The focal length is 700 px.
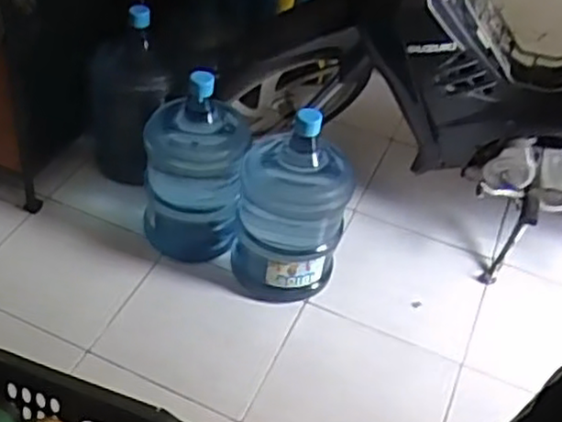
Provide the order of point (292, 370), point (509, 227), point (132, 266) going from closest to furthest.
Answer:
1. point (292, 370)
2. point (132, 266)
3. point (509, 227)

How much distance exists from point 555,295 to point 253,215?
0.826 meters

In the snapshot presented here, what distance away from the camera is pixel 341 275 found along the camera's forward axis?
5.954 ft

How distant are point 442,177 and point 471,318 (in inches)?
15.09

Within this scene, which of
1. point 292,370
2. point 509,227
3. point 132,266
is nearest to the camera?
point 292,370

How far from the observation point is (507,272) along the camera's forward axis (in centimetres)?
192.2

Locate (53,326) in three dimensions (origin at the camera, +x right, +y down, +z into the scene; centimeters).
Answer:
(-54.3, 27.5, 161.0)

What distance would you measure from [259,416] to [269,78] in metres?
0.828

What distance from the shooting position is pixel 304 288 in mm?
1726

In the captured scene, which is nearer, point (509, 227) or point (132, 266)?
point (132, 266)

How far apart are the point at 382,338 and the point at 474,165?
53.3 cm

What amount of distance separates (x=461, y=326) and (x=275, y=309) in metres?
0.473

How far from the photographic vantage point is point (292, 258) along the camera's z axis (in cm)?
166.0

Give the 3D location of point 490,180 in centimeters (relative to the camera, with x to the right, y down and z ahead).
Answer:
(52.1, -7.3, 185.9)

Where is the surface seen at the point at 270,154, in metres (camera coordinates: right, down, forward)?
(-0.027, -0.131, 1.678)

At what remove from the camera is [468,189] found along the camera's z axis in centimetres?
195.8

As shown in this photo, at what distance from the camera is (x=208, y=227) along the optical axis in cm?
171.1

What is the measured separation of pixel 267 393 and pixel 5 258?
28.99 inches

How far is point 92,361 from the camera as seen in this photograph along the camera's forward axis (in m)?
1.516

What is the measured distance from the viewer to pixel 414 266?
1896mm

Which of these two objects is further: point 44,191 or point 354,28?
point 44,191

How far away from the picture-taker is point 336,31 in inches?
65.33

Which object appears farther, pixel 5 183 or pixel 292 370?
pixel 5 183
